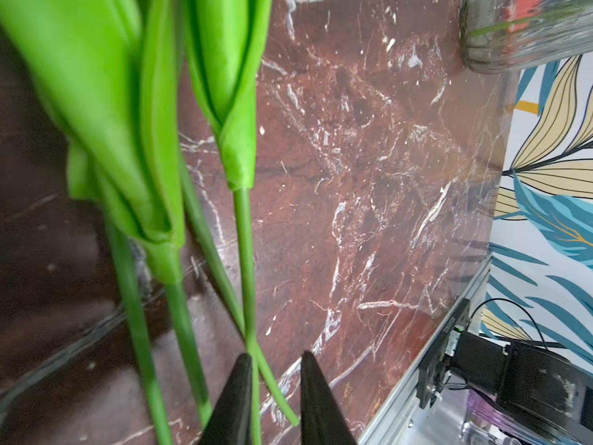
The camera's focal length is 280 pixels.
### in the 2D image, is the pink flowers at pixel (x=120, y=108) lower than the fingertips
No.

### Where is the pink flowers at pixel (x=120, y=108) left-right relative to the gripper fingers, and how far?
Maybe 0.030 meters to the left.

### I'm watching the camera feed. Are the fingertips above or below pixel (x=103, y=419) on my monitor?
The fingertips appear above pixel (x=103, y=419) in the frame.

